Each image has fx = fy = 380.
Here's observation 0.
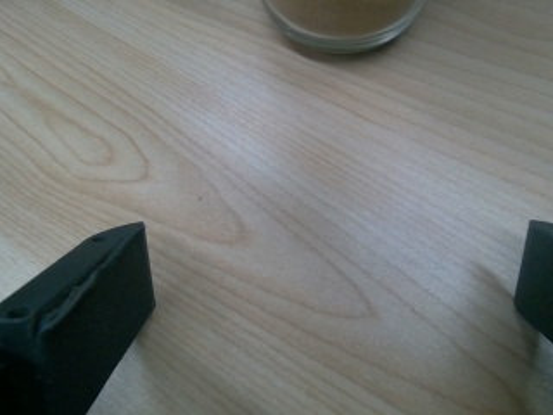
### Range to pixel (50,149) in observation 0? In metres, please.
0.142 meters

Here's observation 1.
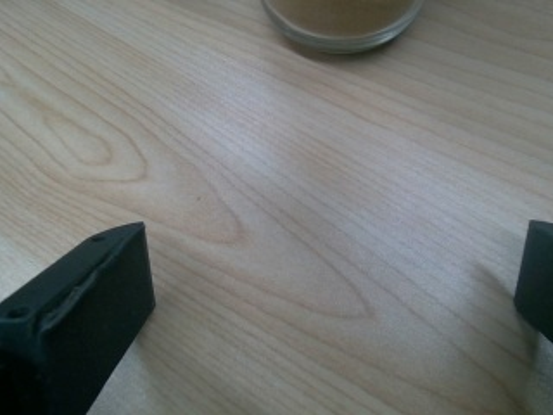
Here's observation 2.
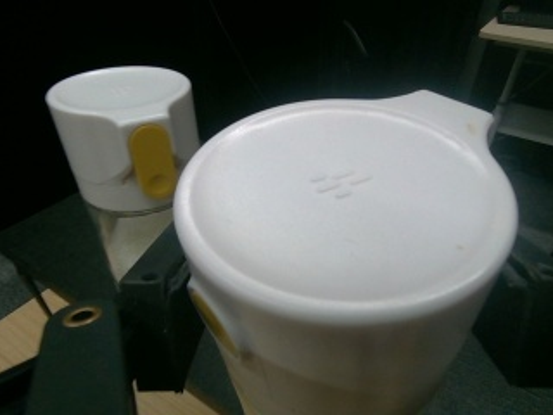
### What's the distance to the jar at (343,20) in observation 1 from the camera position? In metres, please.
0.131 meters

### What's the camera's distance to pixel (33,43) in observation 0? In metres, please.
0.169 meters

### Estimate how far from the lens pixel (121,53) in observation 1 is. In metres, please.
0.157 meters

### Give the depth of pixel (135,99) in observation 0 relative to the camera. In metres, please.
0.149 meters

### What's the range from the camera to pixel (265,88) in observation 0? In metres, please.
0.147 meters

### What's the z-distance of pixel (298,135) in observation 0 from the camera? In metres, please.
0.135 meters

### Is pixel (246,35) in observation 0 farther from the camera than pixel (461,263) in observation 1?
Yes

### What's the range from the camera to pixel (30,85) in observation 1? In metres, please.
0.153 meters

